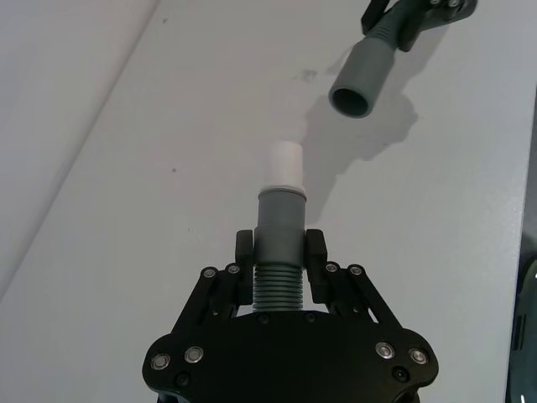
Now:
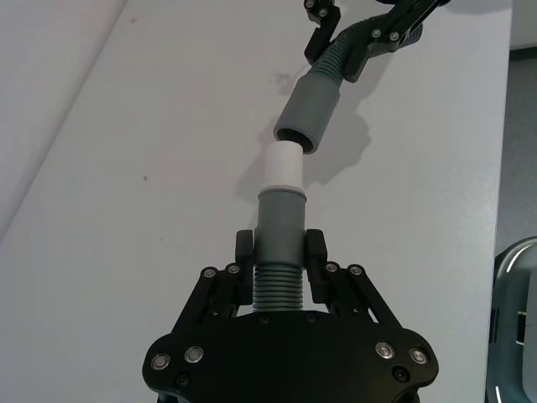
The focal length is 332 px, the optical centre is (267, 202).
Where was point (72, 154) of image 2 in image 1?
[106, 146]
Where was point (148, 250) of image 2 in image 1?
[176, 238]
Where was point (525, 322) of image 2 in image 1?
out of view
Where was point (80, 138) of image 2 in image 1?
[114, 132]
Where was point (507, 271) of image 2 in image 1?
[534, 277]
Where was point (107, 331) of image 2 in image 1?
[137, 312]
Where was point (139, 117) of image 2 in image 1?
[170, 112]
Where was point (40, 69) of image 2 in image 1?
[79, 66]
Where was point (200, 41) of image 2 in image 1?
[228, 39]
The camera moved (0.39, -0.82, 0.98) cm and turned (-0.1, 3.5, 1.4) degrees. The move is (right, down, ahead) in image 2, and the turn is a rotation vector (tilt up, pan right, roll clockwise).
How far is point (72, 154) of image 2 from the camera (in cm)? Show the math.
Same point in image 1: (106, 146)
Lens distortion: small
Without the rotation = (106, 146) rotated by (0.1, -3.5, -1.4) degrees = (79, 148)
Parallax in x = 79 - 72 = 7 px, too small to triangulate
Depth ≈ 40.1 cm
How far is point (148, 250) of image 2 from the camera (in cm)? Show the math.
Same point in image 1: (176, 238)
Lens distortion: small
Without the rotation = (176, 238) rotated by (0.1, -3.5, -1.4) degrees = (155, 241)
Parallax in y = 241 - 250 = -9 px, too small to triangulate
Depth ≈ 31.7 cm
